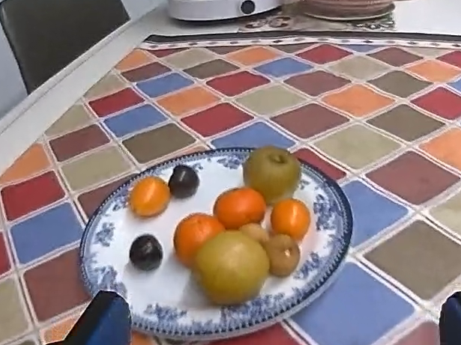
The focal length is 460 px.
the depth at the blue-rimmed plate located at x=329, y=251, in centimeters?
Around 32.7 centimeters.
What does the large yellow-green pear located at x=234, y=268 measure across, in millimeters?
Somewhere near 48 millimeters.
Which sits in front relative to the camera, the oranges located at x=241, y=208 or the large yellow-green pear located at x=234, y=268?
It's the large yellow-green pear.
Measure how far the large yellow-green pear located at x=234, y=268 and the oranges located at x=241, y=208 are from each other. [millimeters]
Roughly 69 millimeters.
